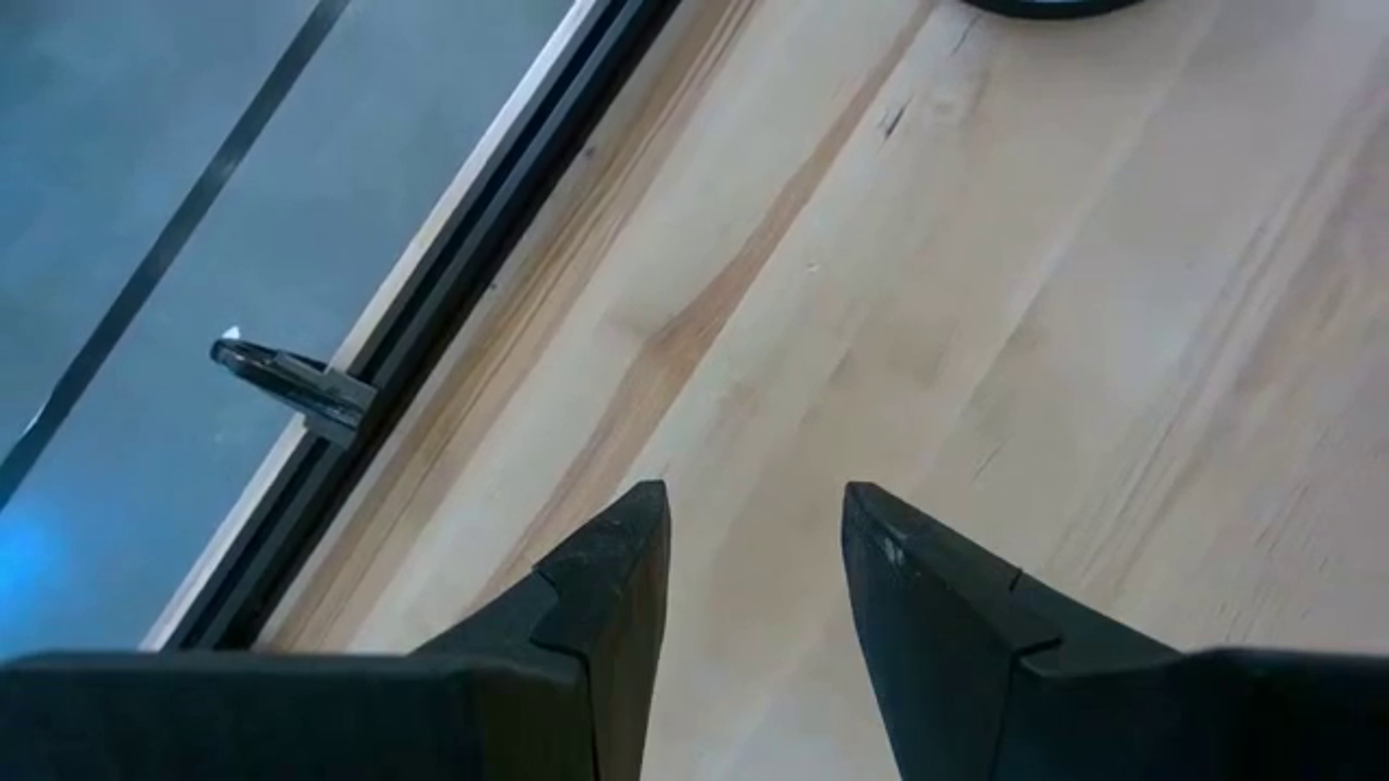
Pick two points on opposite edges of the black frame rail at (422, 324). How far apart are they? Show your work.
Physical size ≈ 2.6 cm
Edges: (392, 304), (448, 342)
Apparent size = √((448 − 392)² + (342 − 304)²) = 68 px
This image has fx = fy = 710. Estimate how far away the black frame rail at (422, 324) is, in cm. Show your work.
Distance = focal length × physical size ÷ apparent size = 710 × 2.6 ÷ 68 = 27.1 cm
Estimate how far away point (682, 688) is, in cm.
24.4
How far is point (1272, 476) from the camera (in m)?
0.214
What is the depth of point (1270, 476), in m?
0.214
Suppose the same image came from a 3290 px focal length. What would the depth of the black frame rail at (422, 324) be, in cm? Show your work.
Distance = focal length × physical size ÷ apparent size = 3290 × 2.6 ÷ 68 = 125.8 cm
